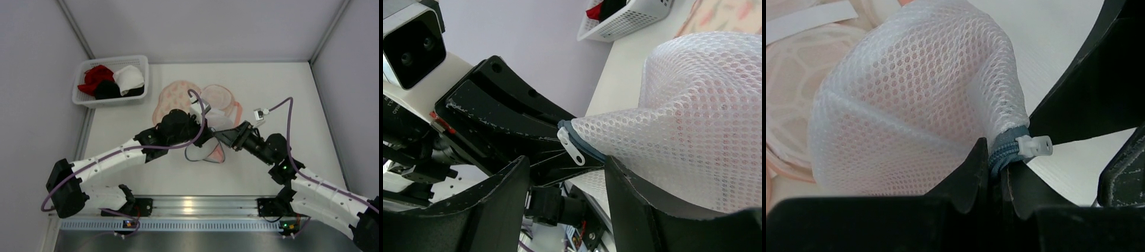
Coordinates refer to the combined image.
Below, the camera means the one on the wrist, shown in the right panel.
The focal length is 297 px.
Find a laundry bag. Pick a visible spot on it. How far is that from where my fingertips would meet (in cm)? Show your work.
Where the fingertips would meet: pixel (995, 146), depth ≈ 14.9 cm
Laundry bag: pixel (914, 100), depth ≈ 14.7 cm
Forward = object depth - fingertip depth = 14.7 - 14.9 = -0.2 cm
Right of the fingertips ≈ -4.0 cm
Down from the fingertips ≈ -2.3 cm
Straight-line distance = √(forward² + right² + down²) = √((-0.2)² + (-4.0)² + (-2.3)²) = 4.6 cm
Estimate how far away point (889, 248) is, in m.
0.031
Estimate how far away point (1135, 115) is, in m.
0.157
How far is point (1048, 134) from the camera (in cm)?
14.0
